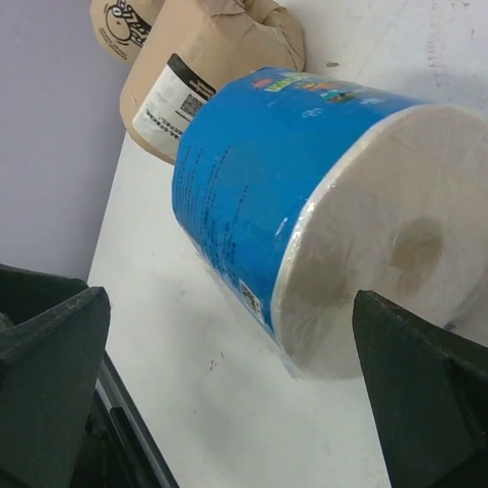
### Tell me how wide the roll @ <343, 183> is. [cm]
14.1

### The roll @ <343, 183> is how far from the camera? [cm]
13.2

